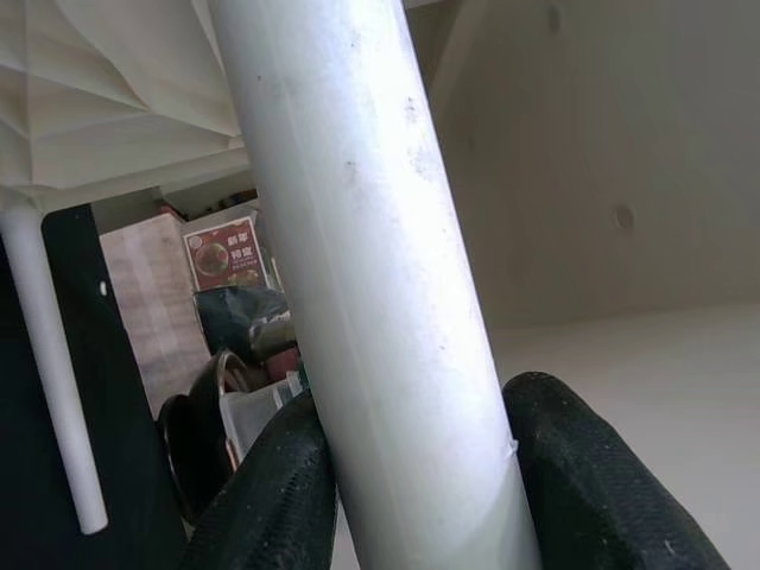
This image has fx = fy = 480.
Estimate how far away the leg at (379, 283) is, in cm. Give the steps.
True size ≈ 2.8 cm
Endpoints: (291, 306), (468, 260)
Size in the image = √((468 − 291)² + (306 − 260)²) = 183 px
Distance = focal length × true size / size in the image = 480 × 2.8 / 183 = 7.3 cm
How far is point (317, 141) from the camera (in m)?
0.066
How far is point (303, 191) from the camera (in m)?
0.066
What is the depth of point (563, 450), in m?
0.066
